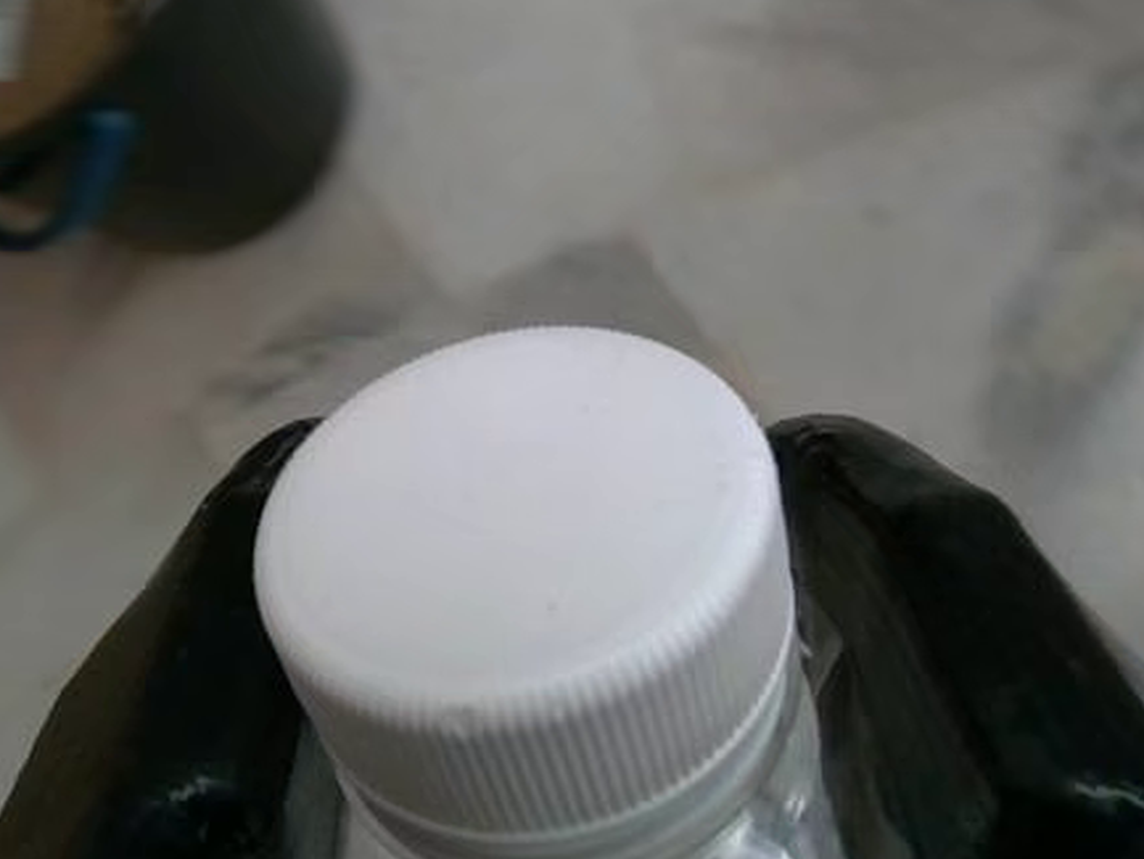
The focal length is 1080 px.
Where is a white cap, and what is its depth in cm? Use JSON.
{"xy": [521, 561], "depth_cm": 6.4}
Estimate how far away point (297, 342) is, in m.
0.809
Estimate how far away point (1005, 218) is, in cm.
66.6
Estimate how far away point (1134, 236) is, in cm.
63.8
